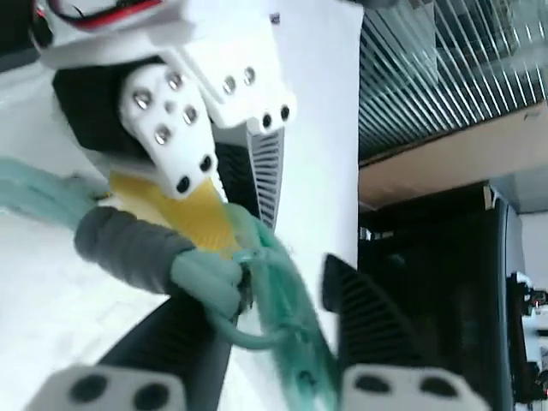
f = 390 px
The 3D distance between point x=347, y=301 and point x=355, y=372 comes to 2.5 cm.
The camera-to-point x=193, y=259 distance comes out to 10.6 cm.
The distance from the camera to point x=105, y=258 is 11.4 cm.
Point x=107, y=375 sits 7.3 cm from the camera.
